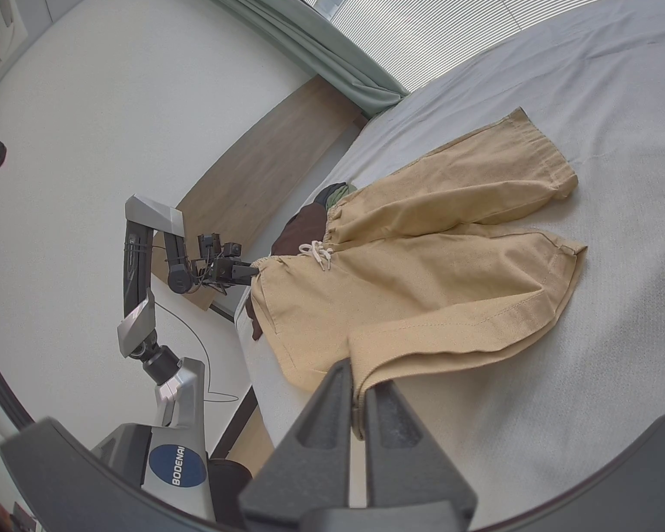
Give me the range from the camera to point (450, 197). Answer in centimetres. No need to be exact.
23cm.
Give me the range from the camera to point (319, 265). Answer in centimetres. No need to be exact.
40cm.
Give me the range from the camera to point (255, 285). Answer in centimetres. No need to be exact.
40cm.
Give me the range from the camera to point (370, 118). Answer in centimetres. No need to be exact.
126cm.
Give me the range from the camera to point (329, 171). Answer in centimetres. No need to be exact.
120cm.
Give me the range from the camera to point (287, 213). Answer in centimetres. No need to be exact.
112cm.
